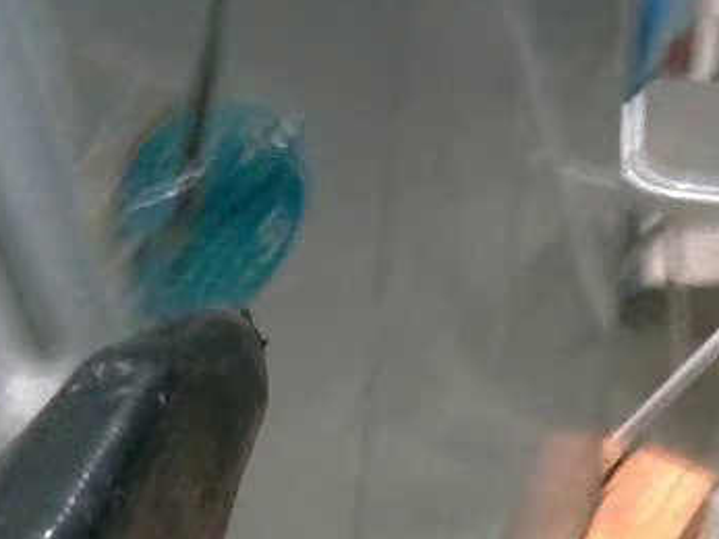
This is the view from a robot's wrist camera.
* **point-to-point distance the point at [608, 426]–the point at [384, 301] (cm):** 52.2
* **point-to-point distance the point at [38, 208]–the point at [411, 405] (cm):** 21.3
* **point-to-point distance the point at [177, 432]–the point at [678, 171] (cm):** 91.0
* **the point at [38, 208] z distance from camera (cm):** 21.2
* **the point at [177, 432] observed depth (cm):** 7.5
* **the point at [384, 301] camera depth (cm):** 34.0
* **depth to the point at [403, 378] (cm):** 37.1
